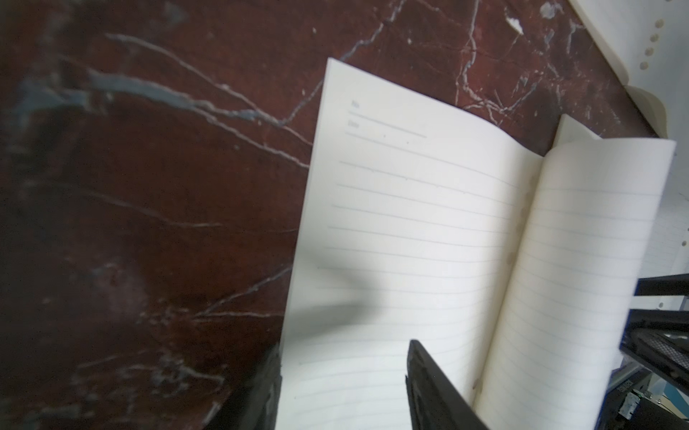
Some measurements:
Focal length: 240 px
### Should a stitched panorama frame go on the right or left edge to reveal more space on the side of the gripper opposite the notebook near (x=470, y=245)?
Left.

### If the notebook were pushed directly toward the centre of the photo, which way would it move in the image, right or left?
Left.

